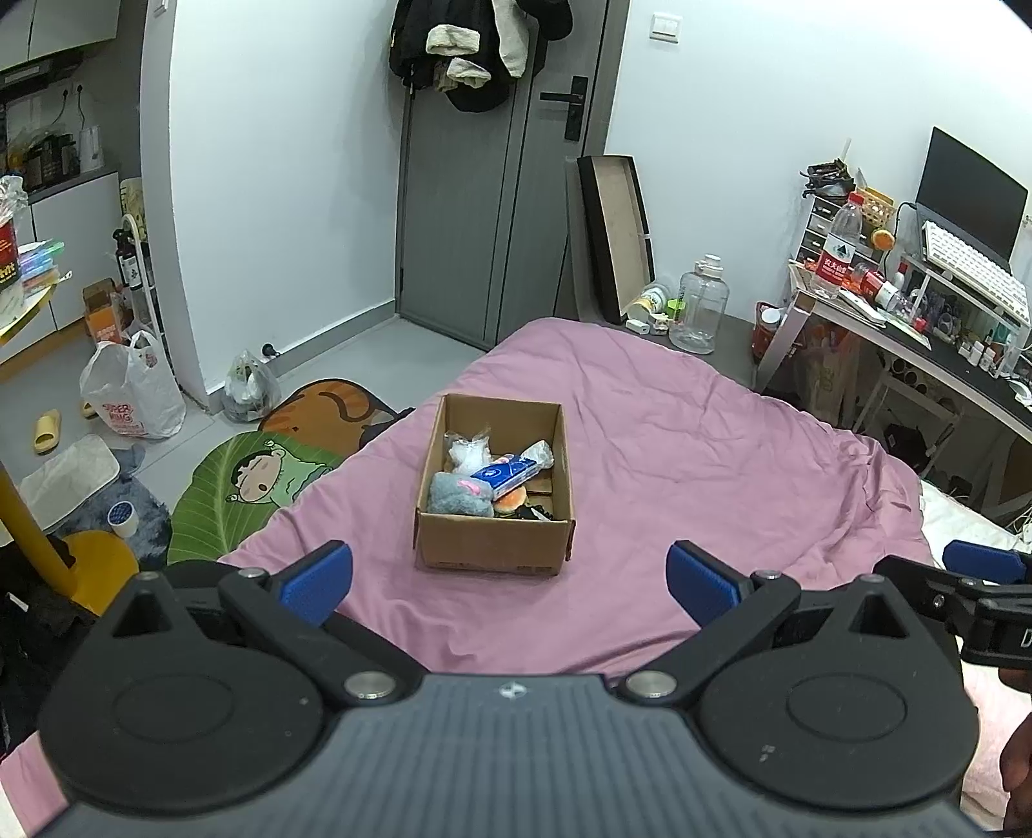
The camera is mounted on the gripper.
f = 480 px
The blue tissue pack at (510, 471) is at a depth of 55.1 centimeters.
From one end to the other, the grey plush at (456, 495) is roughly 6.5 centimeters.
Of the grey door at (478, 213) and the cardboard box at (494, 545), the camera is closer to the cardboard box.
Measured from the camera, the closer of the grey plush at (456, 495) and the pink bedspread at (678, 465) is the grey plush.
